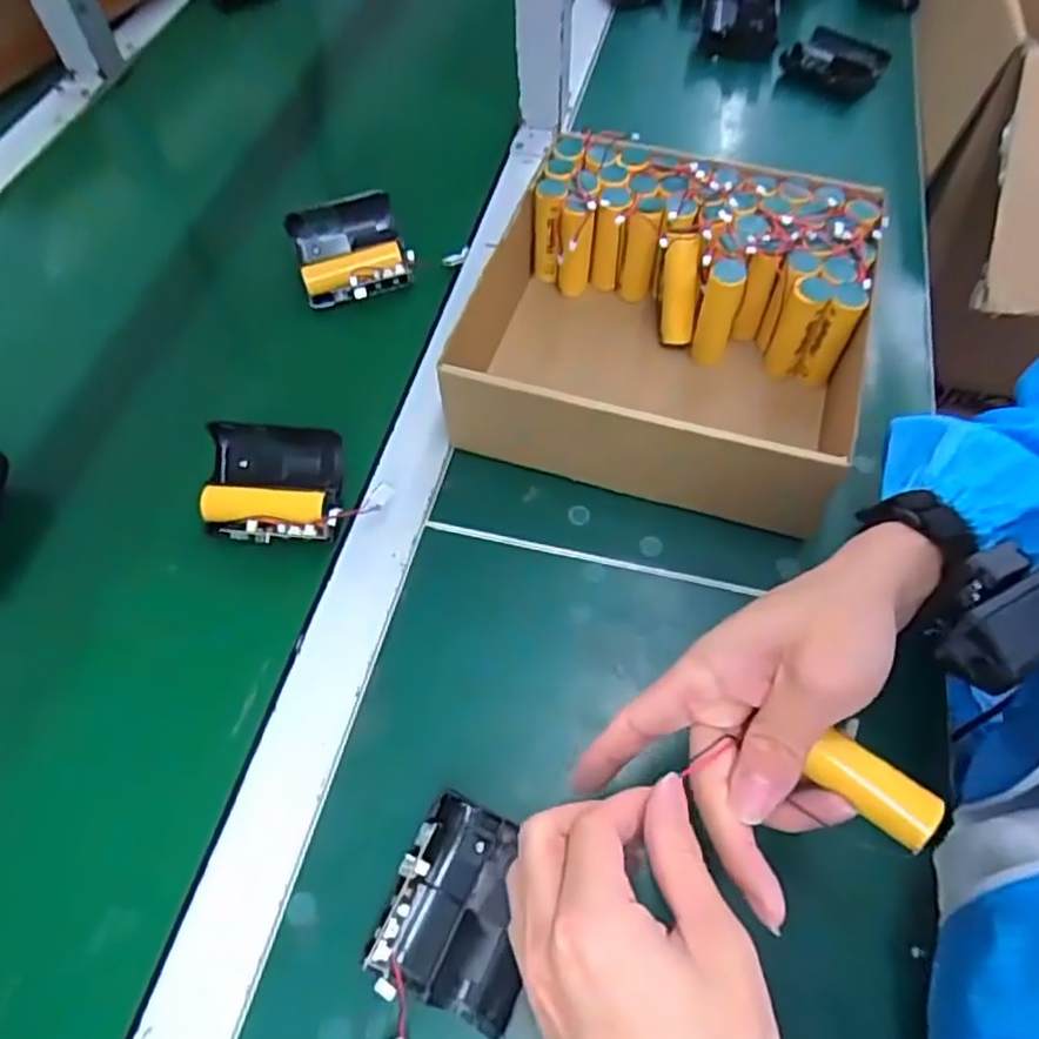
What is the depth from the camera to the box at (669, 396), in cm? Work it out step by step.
Opposite edges: (448, 339), (855, 441)
Actual size across the view ≈ 27.1 cm
Size in the image = √((855 − 448)² + (441 − 339)²) = 420 px
Focal length ≈ 750 px
Distance from the camera = focal length × actual size ÷ size in the image = 750 × 27.1 ÷ 420 = 48.4 cm
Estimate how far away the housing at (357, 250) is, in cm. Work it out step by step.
Opposite edges: (303, 286), (413, 251)
Actual size across the view ≈ 8.4 cm
Size in the image = √((413 − 303)² + (286 − 251)²) = 115 px
Distance from the camera = focal length × actual size ÷ size in the image = 750 × 8.4 ÷ 115 = 54.8 cm
